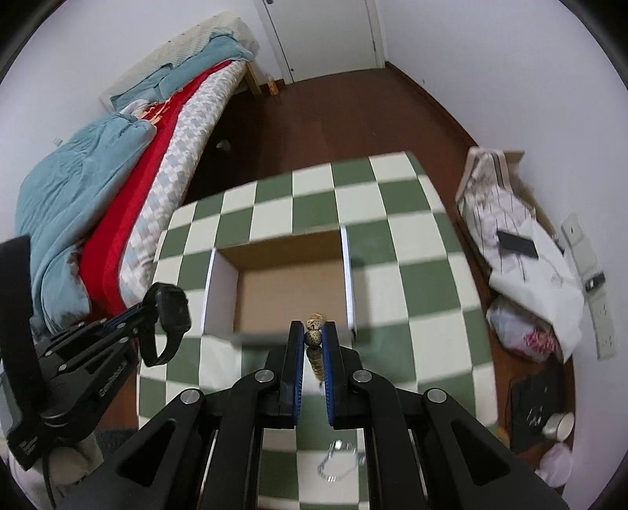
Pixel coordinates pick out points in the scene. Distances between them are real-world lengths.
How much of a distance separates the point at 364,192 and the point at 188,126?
0.78 m

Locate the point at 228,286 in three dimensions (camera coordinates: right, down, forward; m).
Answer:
(-0.122, 0.028, 0.338)

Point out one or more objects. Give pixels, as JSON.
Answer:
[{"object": "thin silver chain bracelet", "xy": [340, 463]}]

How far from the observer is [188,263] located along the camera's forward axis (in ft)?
1.37

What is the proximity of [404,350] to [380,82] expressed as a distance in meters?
2.02

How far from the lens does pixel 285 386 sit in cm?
7.8

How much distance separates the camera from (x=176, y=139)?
0.69m

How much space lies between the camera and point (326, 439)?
242 mm

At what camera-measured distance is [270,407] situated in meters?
0.07

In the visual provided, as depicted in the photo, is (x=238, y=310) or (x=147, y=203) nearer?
(x=238, y=310)

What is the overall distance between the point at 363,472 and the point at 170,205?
712 millimetres

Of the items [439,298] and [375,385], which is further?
[439,298]

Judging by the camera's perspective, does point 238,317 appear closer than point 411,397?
No

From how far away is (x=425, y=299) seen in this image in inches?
11.48

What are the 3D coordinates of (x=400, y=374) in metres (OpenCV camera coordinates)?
(0.106, 0.130, 0.259)

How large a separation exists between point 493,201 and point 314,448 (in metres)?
0.79

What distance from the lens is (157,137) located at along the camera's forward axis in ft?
2.29

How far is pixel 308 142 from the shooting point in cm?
121.7
